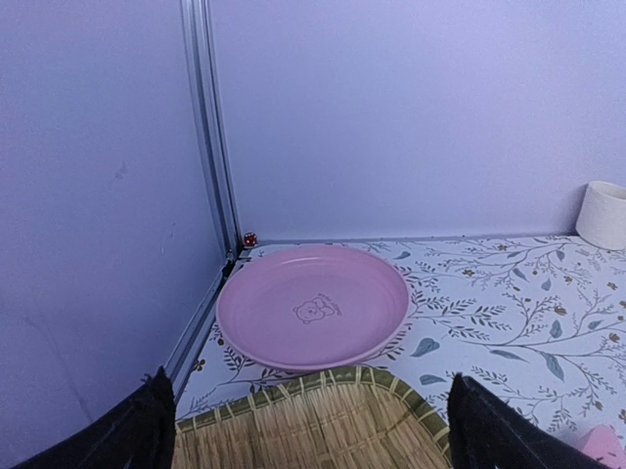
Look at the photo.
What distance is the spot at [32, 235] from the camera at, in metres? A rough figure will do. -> 0.18 m.
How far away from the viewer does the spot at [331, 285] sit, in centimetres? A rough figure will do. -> 38 cm.
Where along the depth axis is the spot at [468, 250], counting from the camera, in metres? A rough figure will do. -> 0.43 m.
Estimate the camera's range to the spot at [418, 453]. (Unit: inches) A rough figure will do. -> 7 in.
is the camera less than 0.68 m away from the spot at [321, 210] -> Yes.
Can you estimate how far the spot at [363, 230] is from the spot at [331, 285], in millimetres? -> 159 mm.
